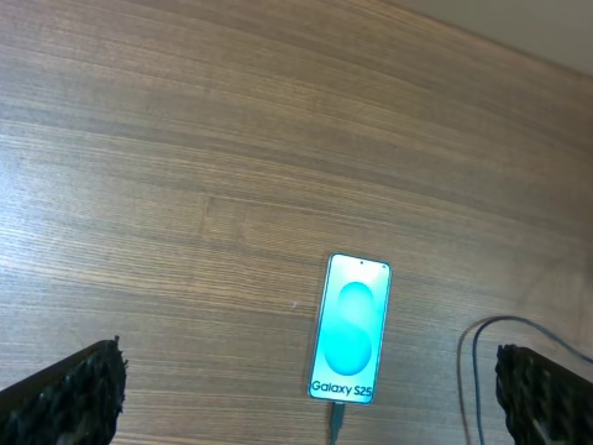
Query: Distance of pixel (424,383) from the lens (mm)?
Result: 428 mm
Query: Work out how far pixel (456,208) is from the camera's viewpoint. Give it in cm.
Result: 47.1 cm
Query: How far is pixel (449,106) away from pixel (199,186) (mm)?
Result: 318 mm
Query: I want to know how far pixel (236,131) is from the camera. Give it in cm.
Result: 42.1 cm
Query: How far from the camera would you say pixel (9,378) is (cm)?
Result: 34.3 cm
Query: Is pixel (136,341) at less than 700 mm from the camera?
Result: Yes
